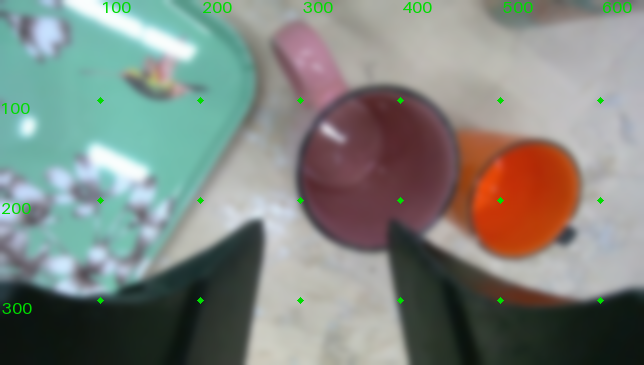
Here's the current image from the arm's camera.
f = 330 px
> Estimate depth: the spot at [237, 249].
10.4 centimetres.
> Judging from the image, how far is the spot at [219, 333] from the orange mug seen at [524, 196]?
That's roughly 26.9 centimetres.
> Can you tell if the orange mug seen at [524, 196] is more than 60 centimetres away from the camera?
No.
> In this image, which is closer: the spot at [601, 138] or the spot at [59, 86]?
The spot at [59, 86] is closest.
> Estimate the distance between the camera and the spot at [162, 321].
5.6 centimetres from the camera.
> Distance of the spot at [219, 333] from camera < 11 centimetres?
Yes.
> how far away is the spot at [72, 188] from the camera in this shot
The camera is 24.8 centimetres from the spot at [72, 188].
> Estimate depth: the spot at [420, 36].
26.7 centimetres.
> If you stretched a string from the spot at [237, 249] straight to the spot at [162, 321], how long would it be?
Around 4.8 centimetres.
